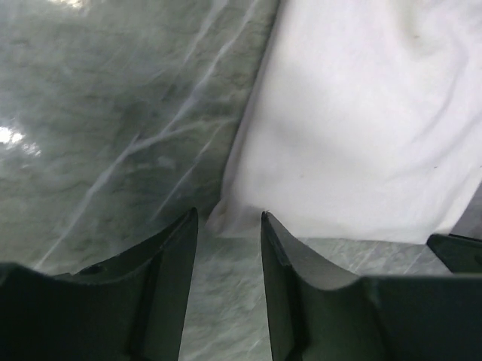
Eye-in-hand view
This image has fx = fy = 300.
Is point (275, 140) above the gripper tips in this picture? Yes.
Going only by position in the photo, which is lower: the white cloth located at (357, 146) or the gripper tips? The gripper tips are lower in the photo.
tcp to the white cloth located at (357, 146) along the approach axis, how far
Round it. Depth-wise, along the approach, the white cloth located at (357, 146) lies in front of the fingers by 0.04 m.
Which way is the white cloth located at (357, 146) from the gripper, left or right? With respect to the fingers, the white cloth located at (357, 146) is located on the right.
